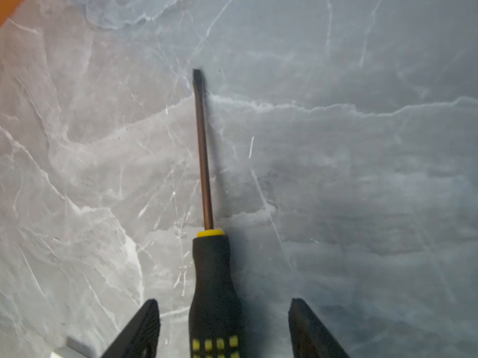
Input: How far does the arm still need to advance before the fingertips are even with the black-and-yellow-handled flat screwdriver at pixel 212,282?
Output: 0.015 metres
Input: Left/right offset of the black-and-yellow-handled flat screwdriver at pixel 212,282 with respect to the end effector?
Output: left: 0.004 metres
